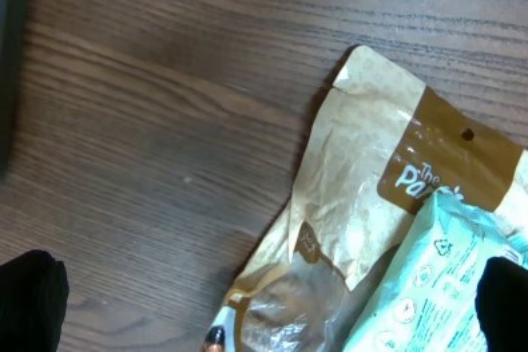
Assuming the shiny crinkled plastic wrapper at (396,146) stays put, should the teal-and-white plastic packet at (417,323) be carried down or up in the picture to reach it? up
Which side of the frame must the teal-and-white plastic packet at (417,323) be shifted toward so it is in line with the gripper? left
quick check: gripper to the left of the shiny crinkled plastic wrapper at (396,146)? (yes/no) Yes
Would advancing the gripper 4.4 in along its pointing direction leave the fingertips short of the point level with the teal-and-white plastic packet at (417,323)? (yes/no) No
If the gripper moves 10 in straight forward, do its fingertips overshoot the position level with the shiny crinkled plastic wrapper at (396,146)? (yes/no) Yes
